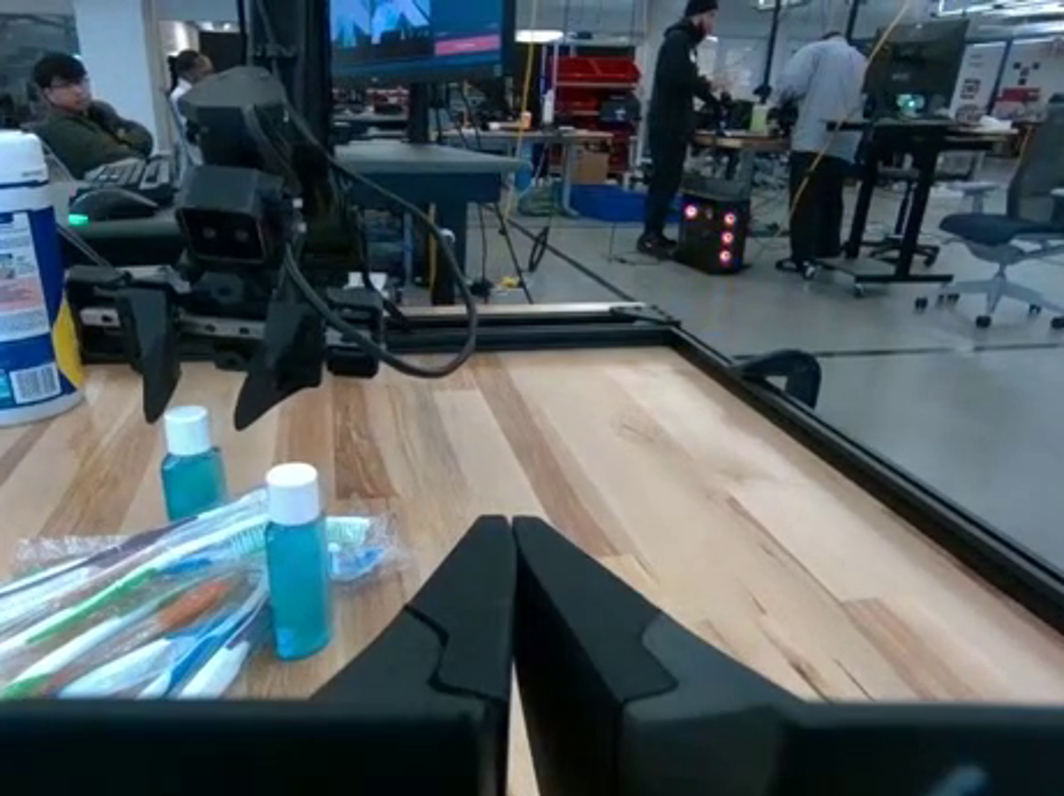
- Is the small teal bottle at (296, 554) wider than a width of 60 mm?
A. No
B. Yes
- A
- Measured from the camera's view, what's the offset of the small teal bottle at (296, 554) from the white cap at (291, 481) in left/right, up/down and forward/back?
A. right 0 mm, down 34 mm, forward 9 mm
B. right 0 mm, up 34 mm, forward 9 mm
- A
